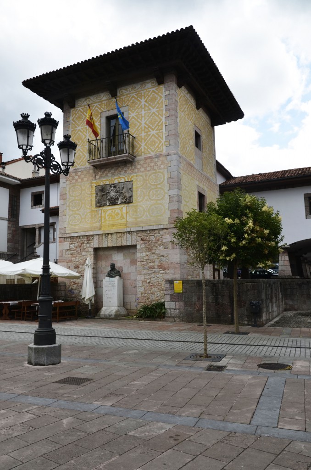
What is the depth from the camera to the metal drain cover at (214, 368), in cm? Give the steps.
Edge pixels: (206, 367), (225, 368)
True size across the line of sight ~ 35.2 cm
Apparent size = sqrt((225 - 206)**2 + (368 - 367)**2) = 19 px
Focal length ~ 380 px
Distance from the camera = focal length * true size / apparent size = 380 * 35.2 / 19 = 704.0 cm
